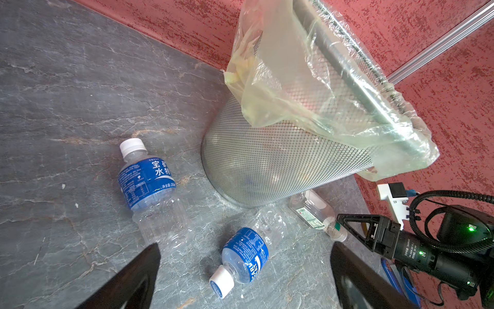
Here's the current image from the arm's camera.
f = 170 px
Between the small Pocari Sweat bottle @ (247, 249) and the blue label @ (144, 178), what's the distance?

17 cm

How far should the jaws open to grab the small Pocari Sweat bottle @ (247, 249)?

6 cm

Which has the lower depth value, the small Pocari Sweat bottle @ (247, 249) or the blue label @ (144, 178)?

the blue label

